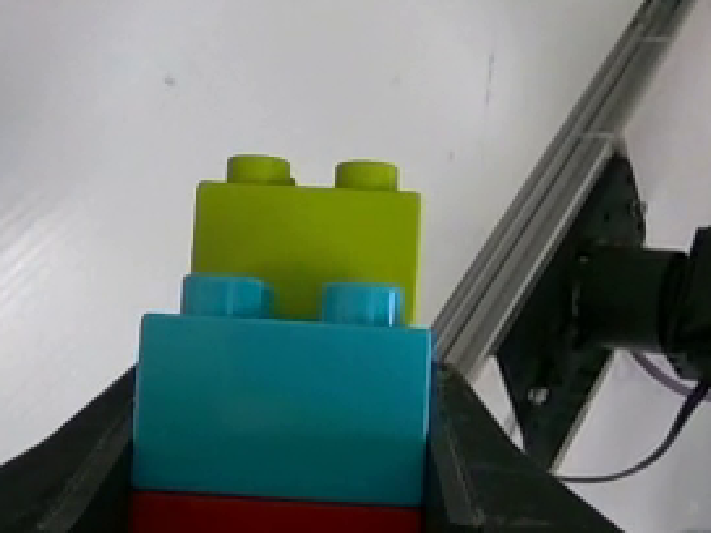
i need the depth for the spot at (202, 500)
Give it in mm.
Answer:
111 mm.
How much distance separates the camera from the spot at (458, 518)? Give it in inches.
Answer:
That's 3.5 in.
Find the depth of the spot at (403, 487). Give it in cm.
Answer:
It's about 11.0 cm away.
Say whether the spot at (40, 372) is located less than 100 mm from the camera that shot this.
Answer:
Nope
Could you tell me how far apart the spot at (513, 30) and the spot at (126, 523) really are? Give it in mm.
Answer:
Roughly 491 mm in a straight line.
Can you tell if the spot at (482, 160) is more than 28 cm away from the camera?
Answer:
Yep
